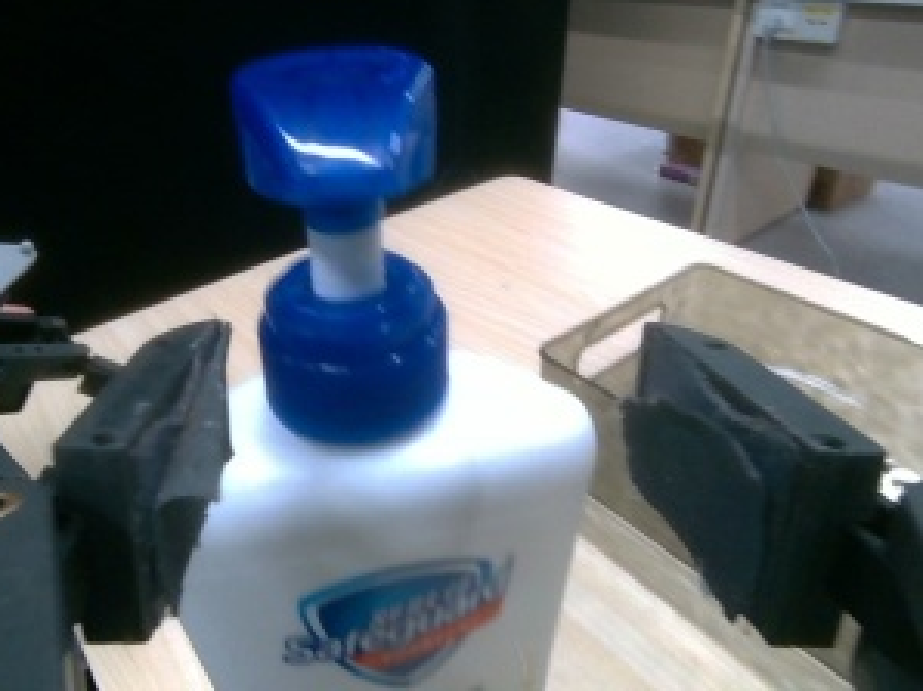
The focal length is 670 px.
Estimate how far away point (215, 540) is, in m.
0.127
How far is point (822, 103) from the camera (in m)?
1.464
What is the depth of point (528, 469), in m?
0.132
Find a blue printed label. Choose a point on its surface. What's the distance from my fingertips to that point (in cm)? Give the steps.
Where the fingertips would meet: at (420, 371), depth ~ 11.2 cm
Blue printed label: at (404, 627), depth ~ 14.0 cm
Forward = object depth - fingertip depth = 14.0 - 11.2 = 2.8 cm
Right of the fingertips ~ -0.1 cm
Down from the fingertips ~ 5.6 cm
Total distance = sqrt(forward**2 + right**2 + down**2) = sqrt(2.8**2 + (-0.1)**2 + 5.6**2) = 6.3 cm
